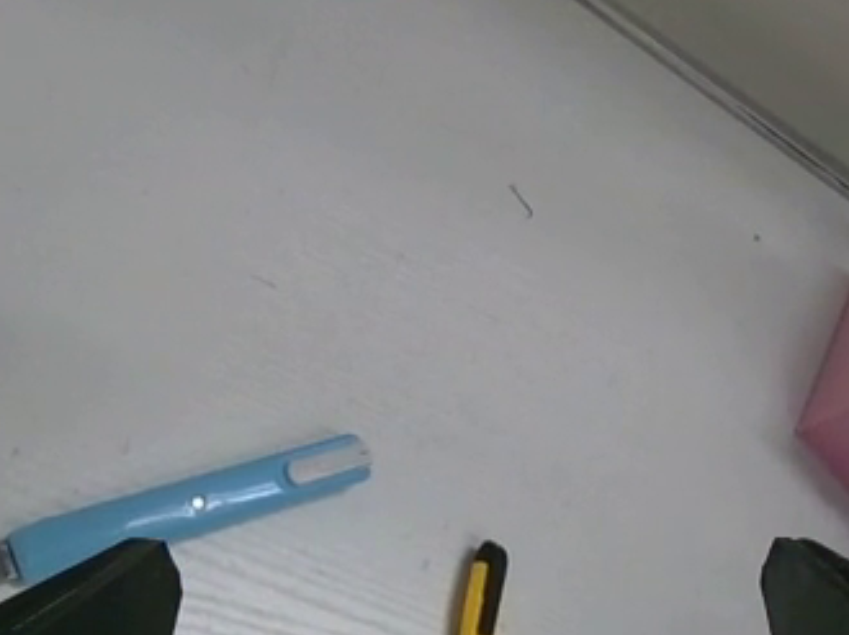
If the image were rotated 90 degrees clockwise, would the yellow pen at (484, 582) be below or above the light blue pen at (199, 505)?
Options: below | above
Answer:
below
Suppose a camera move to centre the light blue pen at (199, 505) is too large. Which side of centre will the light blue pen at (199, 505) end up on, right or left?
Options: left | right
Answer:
right
